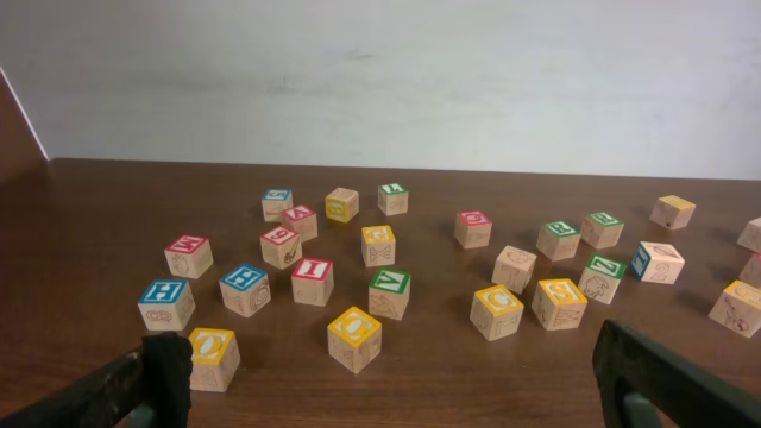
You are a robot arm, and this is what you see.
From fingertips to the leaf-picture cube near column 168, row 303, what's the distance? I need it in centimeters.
27.4 centimeters away.

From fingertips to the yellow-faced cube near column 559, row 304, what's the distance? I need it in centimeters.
27.4 centimeters away.

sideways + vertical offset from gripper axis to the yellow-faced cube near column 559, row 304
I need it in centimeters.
Go 14.9 centimeters to the right and 13.6 centimeters down.

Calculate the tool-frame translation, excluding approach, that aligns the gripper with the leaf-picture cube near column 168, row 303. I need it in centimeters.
To line the gripper up with the leaf-picture cube near column 168, row 303 in its own frame, it should move 17.0 centimeters to the left and 12.7 centimeters down.

